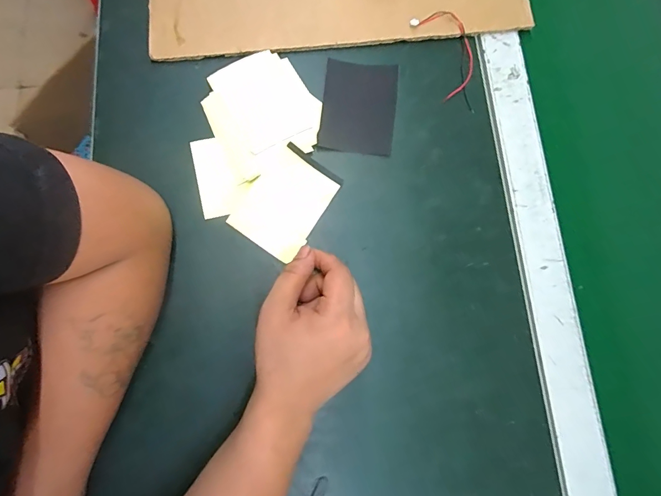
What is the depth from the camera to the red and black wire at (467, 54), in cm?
39.9
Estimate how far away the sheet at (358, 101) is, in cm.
39.7
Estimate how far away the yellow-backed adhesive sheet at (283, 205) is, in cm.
37.2
